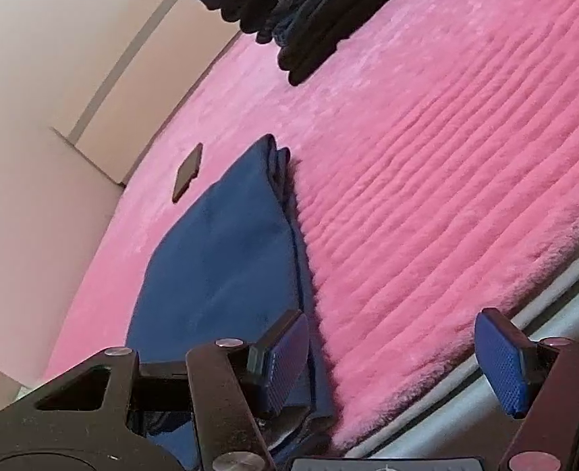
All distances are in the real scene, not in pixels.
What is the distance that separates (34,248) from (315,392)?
1493 millimetres

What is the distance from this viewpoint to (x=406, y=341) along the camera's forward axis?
202 millimetres

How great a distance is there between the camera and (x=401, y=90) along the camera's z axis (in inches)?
13.45

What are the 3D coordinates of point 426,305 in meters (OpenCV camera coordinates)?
(0.057, 0.030, 0.205)

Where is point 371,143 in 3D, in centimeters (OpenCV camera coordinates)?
(5.5, -6.3, 33.6)

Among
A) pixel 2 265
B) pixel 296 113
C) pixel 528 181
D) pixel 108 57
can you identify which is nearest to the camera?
pixel 528 181

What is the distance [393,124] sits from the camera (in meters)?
0.32

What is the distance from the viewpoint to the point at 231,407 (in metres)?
0.08

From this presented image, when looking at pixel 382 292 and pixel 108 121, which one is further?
pixel 108 121

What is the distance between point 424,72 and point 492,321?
25.9 cm

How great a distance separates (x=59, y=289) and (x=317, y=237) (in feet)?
4.36

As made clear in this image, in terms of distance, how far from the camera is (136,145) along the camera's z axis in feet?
6.58

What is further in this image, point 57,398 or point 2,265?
point 2,265

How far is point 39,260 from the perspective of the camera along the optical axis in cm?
144.4

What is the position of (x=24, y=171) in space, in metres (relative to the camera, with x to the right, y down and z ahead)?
(-0.976, -0.209, 1.641)

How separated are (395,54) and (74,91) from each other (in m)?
1.86

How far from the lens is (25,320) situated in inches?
49.62

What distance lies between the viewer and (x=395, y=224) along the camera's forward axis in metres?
0.26

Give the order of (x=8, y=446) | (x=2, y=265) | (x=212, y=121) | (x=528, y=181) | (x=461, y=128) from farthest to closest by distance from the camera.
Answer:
(x=2, y=265) → (x=212, y=121) → (x=461, y=128) → (x=528, y=181) → (x=8, y=446)

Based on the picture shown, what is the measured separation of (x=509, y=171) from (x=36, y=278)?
148.1 cm

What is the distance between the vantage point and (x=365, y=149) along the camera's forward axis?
13.41 inches

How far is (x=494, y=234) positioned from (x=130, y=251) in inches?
34.06
